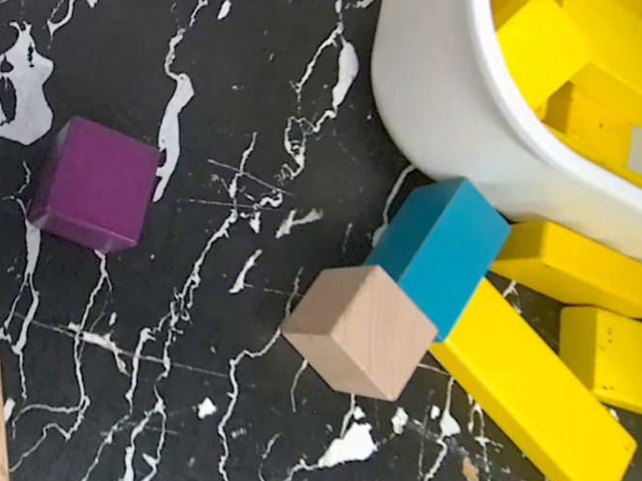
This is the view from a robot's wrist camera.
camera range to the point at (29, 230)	19.1cm
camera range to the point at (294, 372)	24.0cm
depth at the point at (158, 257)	21.6cm
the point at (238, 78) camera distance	24.1cm
